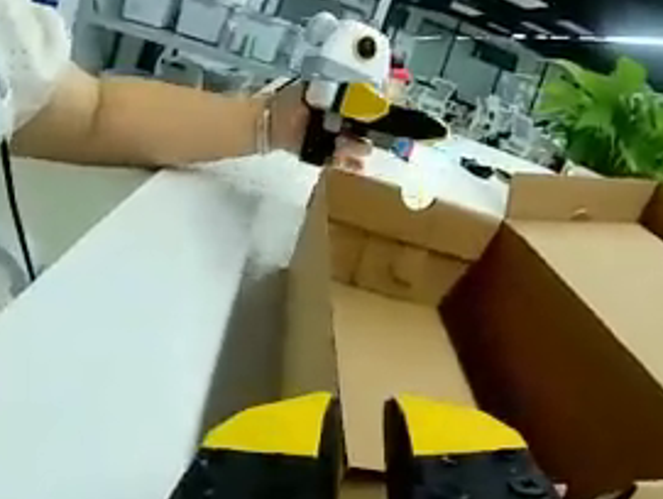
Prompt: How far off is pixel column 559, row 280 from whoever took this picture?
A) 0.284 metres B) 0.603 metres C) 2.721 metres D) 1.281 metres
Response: A

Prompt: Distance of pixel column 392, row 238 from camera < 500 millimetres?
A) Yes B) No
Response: A

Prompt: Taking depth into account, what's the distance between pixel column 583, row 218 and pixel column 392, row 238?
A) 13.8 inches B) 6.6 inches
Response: B

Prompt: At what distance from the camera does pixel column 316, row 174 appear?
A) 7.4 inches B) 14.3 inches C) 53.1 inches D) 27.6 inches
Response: D

